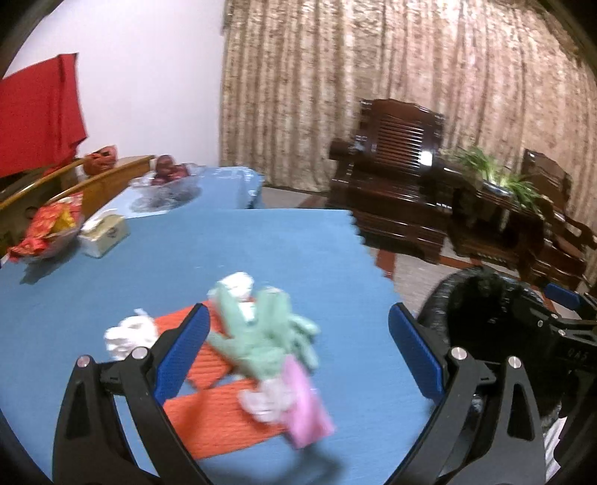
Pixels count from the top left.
Query: Which is nearer in depth, the green glove at [261, 328] or the orange mat at [209, 418]?
A) the orange mat
B) the green glove
Result: A
Query: The spot at pixel [279, 217] — depth?
A) 534 millimetres
B) 1147 millimetres
Result: A
Query: which one is more distant the spot at pixel [425, 288] or the spot at pixel [414, 360]
A) the spot at pixel [425, 288]
B) the spot at pixel [414, 360]
Result: A
Query: Is the spot at pixel [234, 76] in front of the spot at pixel [437, 83], as seen from the camera?
A) No
B) Yes
Result: A
Query: Can you tell how far the spot at pixel [447, 200] is from the camera?
A) 2094 millimetres
B) 1152 millimetres
Result: B
Query: quick q: the spot at pixel [144, 129] under 900 millimetres from the cam?
A) No
B) Yes
Result: A
